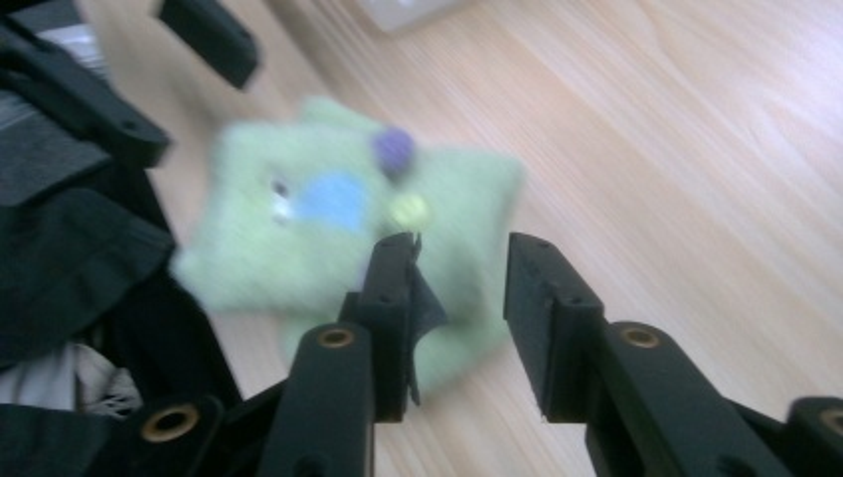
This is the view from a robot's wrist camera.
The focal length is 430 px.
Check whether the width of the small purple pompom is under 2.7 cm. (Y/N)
Y
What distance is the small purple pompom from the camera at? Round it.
The z-distance from the camera to the small purple pompom is 14 cm.
